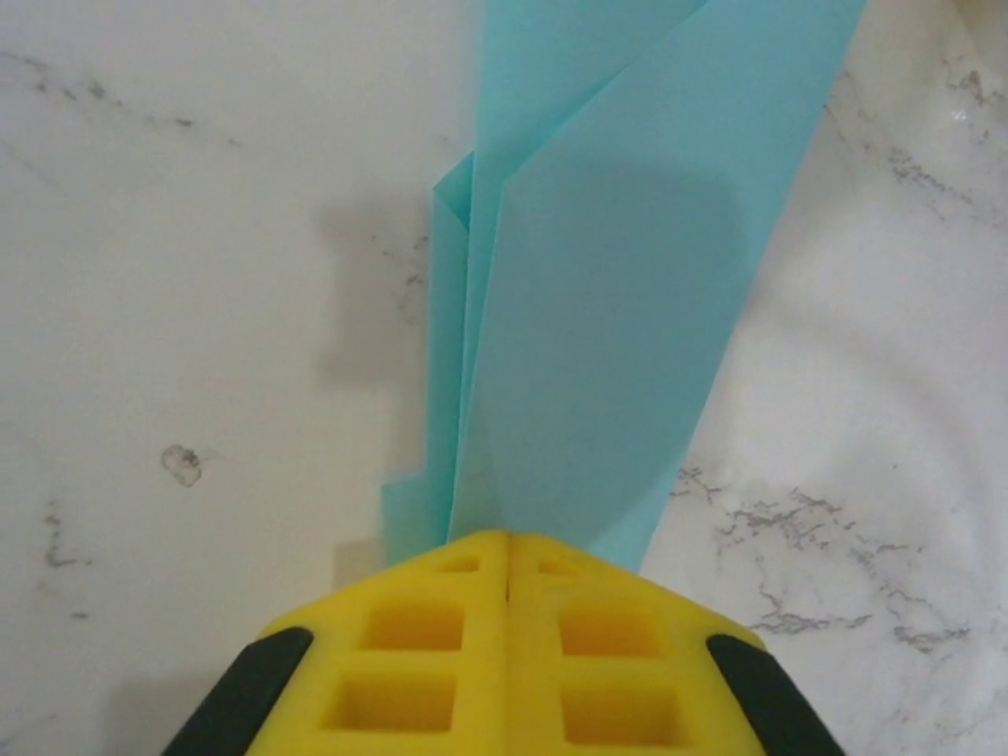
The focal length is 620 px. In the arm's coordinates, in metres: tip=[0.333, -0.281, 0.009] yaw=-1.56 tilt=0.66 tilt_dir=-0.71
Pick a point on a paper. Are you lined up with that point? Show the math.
Paper: at (630, 268)
Spot straight below the gripper: (508, 567)
Gap right in the picture ≈ 0.024 m
Gap up in the picture ≈ 0.047 m
Picture right, in the arm's axes = (cos(yaw), sin(yaw)) = (cos(-1.56), sin(-1.56)) = (0.011, -1.000)
Picture up, in the arm's axes = (-sin(yaw), cos(yaw)) = (1.000, 0.011)
Move = gap right * picture right + gap up * picture up = 0.024 * (0.011, -1.000) + 0.047 * (1.000, 0.011) = (0.047, -0.023) m
Goal = tip + move = (0.333, -0.281) + (0.047, -0.023) = (0.380, -0.304) m
Length of the move = sqrt(0.047^2 + (-0.023)^2) = 0.052 m
Lined up (within 0.02 m)? 0.052 >= 0.02, so no
